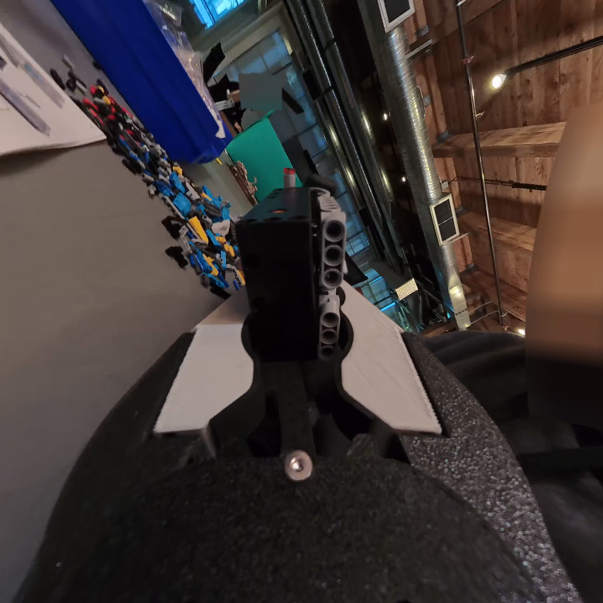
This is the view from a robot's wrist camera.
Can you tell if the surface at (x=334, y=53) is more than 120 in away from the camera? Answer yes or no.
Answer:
Yes.
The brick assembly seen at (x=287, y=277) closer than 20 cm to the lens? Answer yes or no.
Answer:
Yes.
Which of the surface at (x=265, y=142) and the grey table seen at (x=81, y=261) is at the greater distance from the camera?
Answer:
The surface at (x=265, y=142).
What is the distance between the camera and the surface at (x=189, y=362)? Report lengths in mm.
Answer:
Around 80 mm.
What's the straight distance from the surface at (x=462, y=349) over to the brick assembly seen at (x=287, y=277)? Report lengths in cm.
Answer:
Around 39.3 cm.
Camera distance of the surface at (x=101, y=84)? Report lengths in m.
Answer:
Around 0.328 m.
